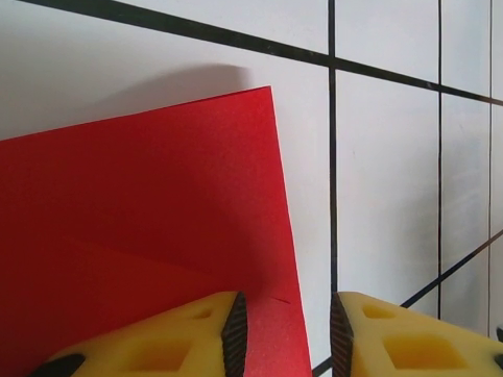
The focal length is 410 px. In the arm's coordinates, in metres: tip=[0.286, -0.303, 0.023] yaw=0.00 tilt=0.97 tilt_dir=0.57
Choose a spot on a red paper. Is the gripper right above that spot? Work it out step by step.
Red paper: pixel (92, 227)
Where the gripper would land: (260, 301)
Gap right in the image ≈ -0.039 m
Gap up in the image ≈ 0.023 m
Image right, in the arm's axes = (cos(yaw), sin(yaw)) = (cos(0.00), sin(0.00)) = (1.000, 0.000)
Image up, in the arm's axes = (-sin(yaw), cos(yaw)) = (0.000, 1.000)
Move = gap right × image right + gap up × image up = -0.039 × (1.000, 0.000) + 0.023 × (0.000, 1.000) = (-0.039, 0.023) m
Target = tip + move = (0.286, -0.303) + (-0.039, 0.023) = (0.247, -0.280) m
Distance to move = √((-0.039)² + 0.023²) = 0.045 m
Lined up (within 0.02 m)? 0.045 ≥ 0.02, so no
